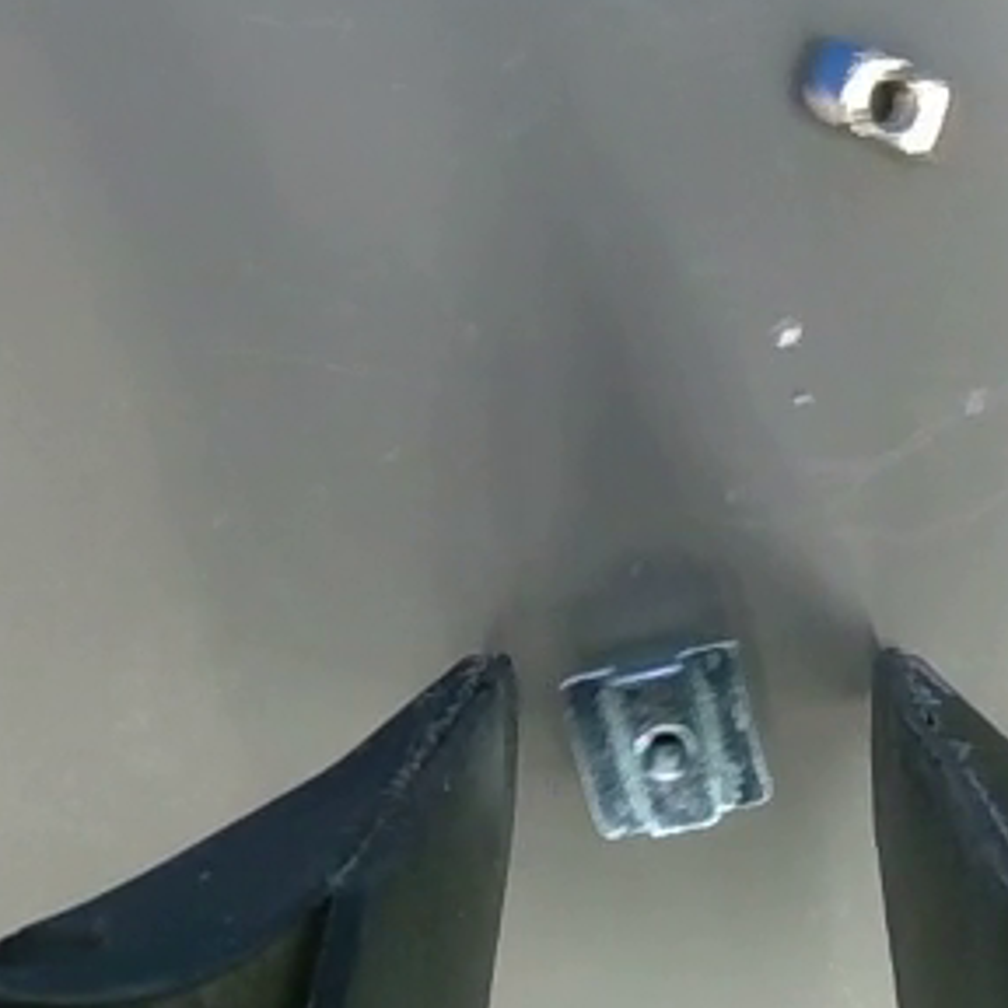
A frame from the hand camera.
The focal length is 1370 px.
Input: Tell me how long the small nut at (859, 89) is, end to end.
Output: 0.6 inches
